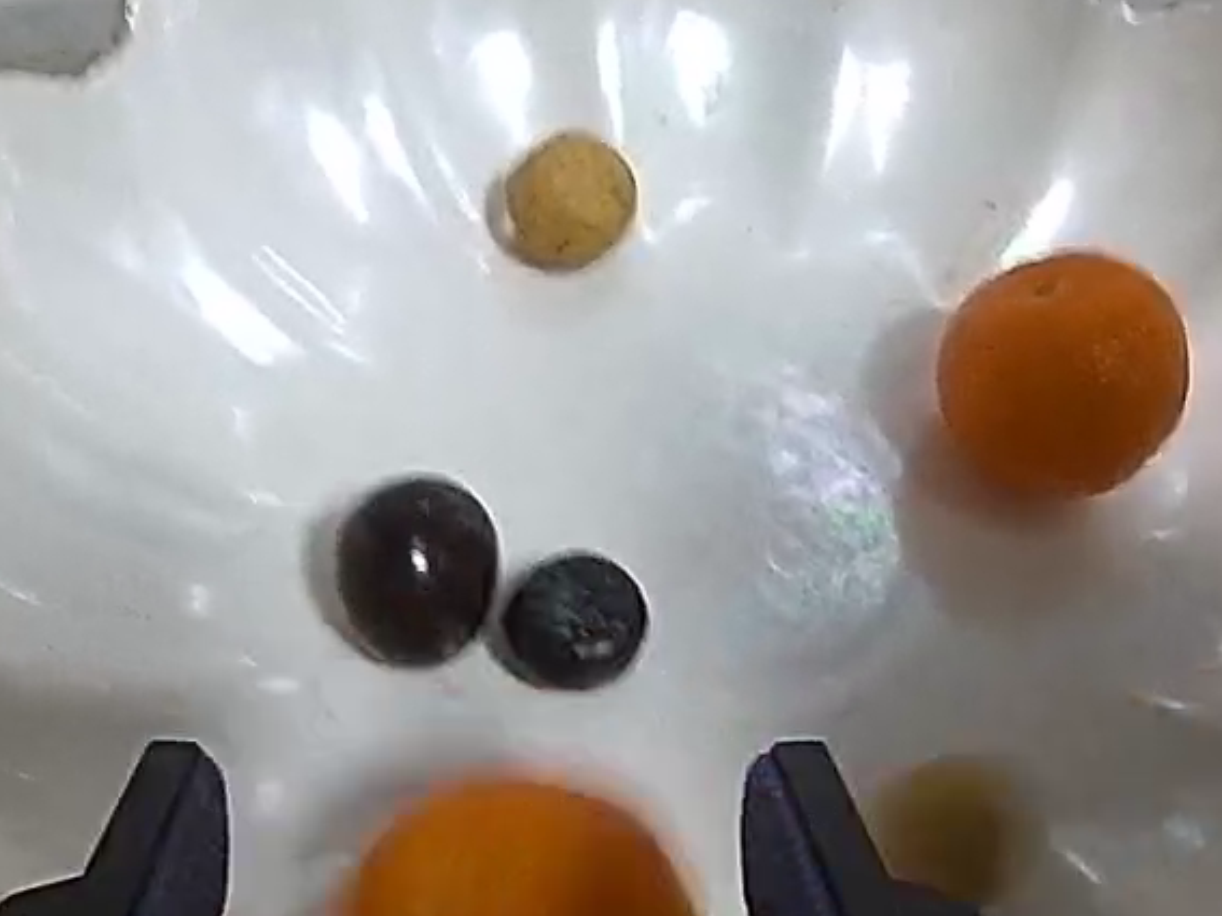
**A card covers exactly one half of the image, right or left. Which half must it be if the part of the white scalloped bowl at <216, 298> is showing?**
right

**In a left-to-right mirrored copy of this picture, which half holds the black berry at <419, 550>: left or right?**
right

